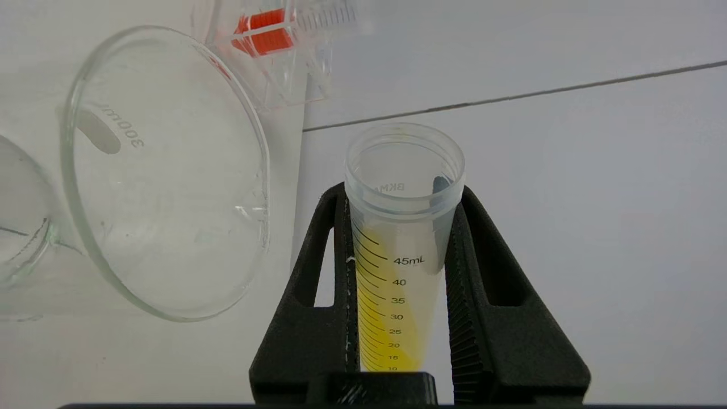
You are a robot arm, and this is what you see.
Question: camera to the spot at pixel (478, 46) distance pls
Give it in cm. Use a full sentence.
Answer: Along the camera's viewing axis, the spot at pixel (478, 46) is 43 centimetres out.

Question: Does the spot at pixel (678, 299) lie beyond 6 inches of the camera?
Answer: Yes

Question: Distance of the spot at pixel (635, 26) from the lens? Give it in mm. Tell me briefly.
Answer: The spot at pixel (635, 26) sits 387 millimetres from the camera.

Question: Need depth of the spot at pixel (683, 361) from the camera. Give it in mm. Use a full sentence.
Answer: The spot at pixel (683, 361) is at a depth of 276 millimetres.

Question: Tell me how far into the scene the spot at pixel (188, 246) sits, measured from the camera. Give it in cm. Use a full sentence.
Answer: The distance between the lens and the spot at pixel (188, 246) is 24 centimetres.

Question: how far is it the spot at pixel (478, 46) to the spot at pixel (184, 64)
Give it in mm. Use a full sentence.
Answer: The spot at pixel (478, 46) and the spot at pixel (184, 64) sit about 325 millimetres from each other.

